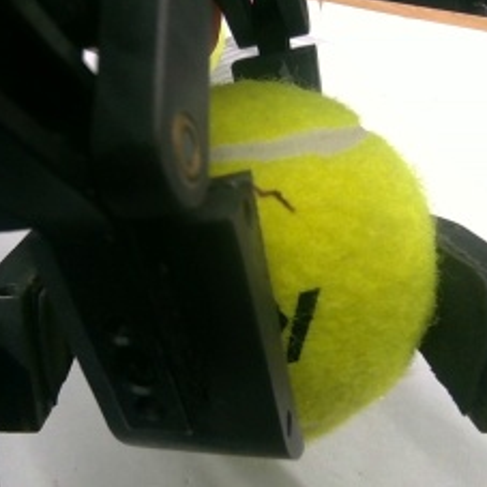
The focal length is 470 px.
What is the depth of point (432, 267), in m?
0.06
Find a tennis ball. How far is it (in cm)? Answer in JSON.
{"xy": [346, 222], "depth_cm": 5.3}
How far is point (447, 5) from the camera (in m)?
1.34
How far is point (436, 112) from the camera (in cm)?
27.8
